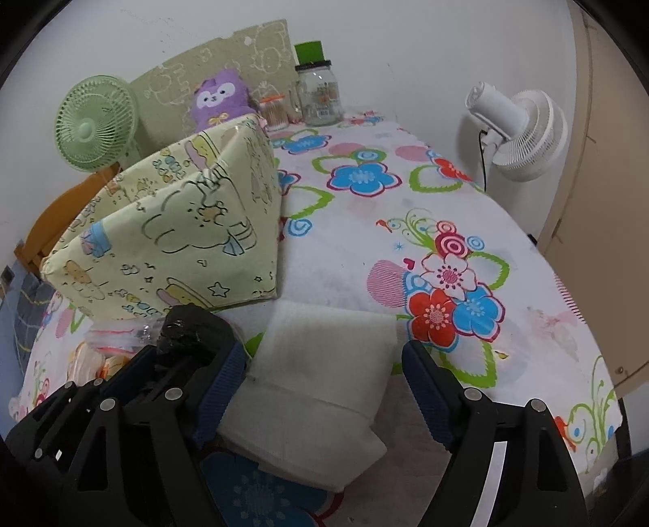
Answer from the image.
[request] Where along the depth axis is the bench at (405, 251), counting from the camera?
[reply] 174 millimeters
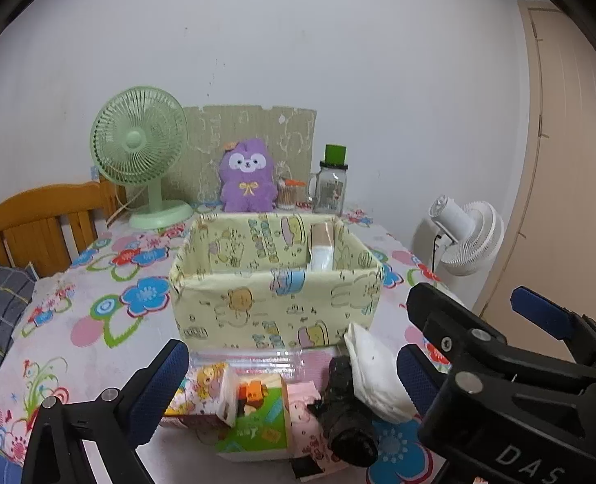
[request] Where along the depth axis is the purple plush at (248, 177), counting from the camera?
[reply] 573 millimeters
